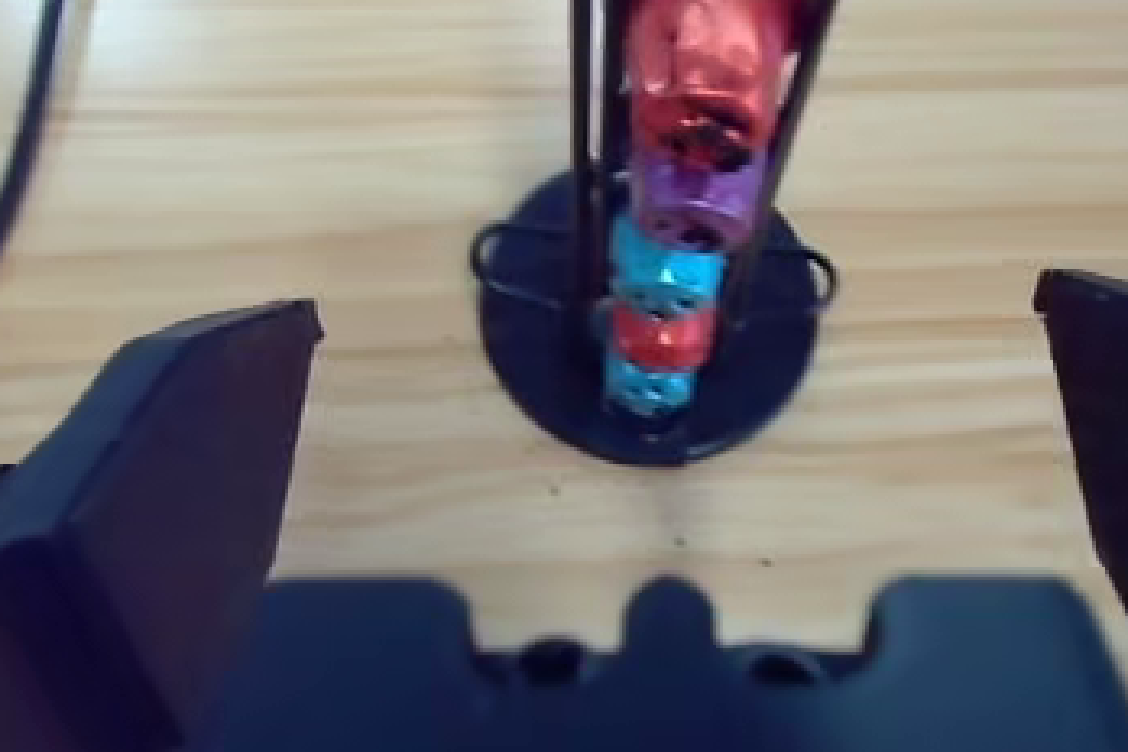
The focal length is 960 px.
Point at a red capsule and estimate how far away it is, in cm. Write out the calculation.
Location: (656, 341)
Opposite edges: (613, 336), (711, 339)
Span in pixels = √((711 - 613)² + (339 - 336)²) = 98 px
Real span ≈ 2.5 cm
Distance = focal length · real span / span in pixels = 960 · 2.5 / 98 = 24.5 cm
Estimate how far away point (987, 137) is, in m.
0.354
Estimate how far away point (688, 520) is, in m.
0.293
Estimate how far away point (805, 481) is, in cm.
30.1
